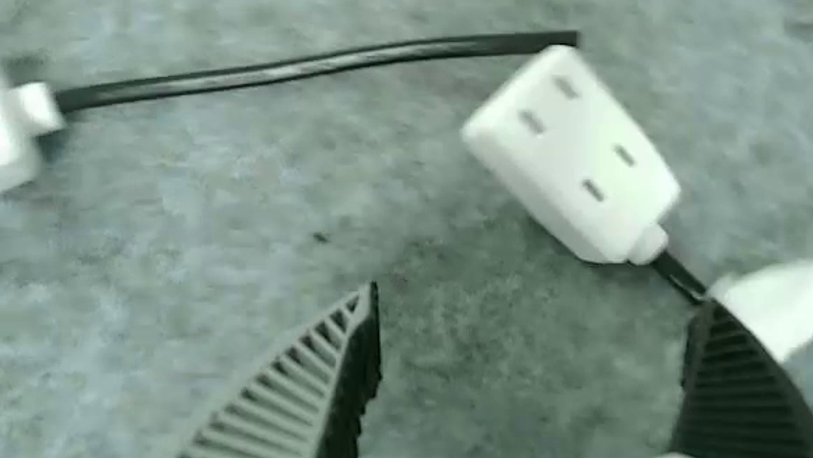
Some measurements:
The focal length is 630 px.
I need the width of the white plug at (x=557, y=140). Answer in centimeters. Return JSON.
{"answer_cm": 3.2}
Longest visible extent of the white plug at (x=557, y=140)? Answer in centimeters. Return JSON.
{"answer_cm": 5.4}
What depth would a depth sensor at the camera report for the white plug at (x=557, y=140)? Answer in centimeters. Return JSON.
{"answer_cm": 14.4}
